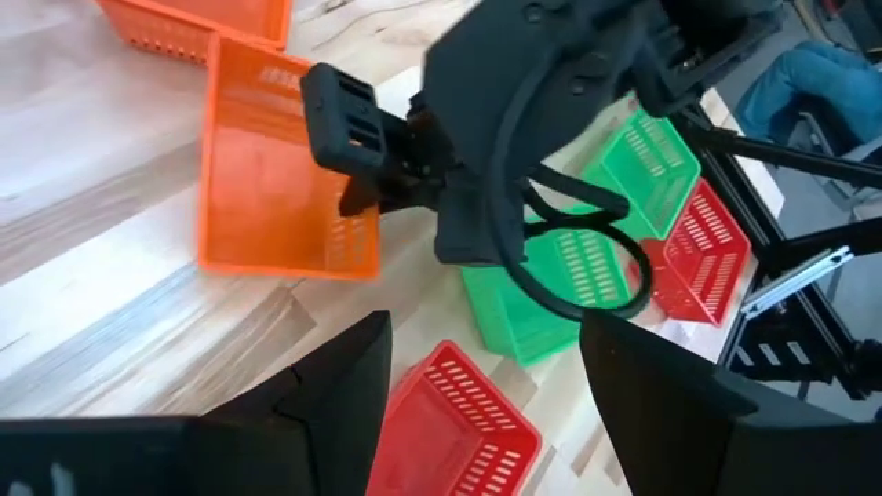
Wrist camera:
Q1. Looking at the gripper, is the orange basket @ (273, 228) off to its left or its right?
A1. left

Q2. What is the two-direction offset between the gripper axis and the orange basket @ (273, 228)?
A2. left: 137 mm, down: 39 mm

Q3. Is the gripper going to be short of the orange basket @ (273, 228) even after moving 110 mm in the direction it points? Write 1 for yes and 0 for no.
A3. 1

